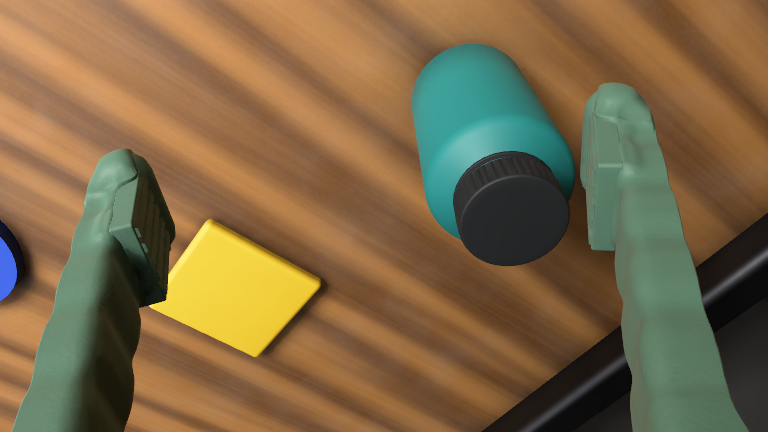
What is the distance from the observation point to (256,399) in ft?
1.575

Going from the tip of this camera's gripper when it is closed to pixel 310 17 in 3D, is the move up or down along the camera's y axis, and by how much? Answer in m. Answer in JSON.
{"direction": "up", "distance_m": 0.091}

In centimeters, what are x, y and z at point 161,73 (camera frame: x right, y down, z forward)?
(-12.5, -8.0, 32.8)

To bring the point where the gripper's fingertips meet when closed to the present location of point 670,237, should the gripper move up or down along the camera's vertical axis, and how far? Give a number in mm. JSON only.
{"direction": "down", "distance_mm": 20}

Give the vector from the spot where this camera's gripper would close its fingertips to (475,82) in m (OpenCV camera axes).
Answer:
(0.047, -0.046, 0.094)

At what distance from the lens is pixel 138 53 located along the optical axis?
0.321m

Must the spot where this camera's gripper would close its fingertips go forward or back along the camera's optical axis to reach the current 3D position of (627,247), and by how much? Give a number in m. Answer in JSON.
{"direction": "back", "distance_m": 0.058}

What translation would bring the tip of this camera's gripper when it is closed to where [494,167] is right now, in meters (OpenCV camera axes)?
(0.048, -0.003, 0.051)

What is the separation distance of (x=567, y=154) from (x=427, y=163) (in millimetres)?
59

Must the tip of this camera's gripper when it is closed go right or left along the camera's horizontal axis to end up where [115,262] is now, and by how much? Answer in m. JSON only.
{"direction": "left", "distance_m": 0.058}

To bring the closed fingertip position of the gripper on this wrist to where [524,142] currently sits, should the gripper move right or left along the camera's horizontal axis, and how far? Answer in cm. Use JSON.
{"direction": "right", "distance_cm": 6.2}

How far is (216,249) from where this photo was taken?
383mm

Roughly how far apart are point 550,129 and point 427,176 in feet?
0.178

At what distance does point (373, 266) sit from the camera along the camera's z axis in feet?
1.334

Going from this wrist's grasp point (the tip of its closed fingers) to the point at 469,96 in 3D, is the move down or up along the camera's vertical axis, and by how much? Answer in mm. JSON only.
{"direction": "up", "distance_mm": 38}

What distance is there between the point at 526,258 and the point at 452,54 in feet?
0.417

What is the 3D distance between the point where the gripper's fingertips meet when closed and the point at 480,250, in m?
0.081

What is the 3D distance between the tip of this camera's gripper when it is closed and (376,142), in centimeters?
18.1

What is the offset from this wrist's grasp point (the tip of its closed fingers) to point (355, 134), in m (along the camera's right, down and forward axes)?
(-0.012, -0.033, 0.175)

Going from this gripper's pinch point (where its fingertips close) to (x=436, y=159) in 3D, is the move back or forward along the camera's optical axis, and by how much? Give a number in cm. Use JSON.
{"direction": "forward", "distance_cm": 6.9}
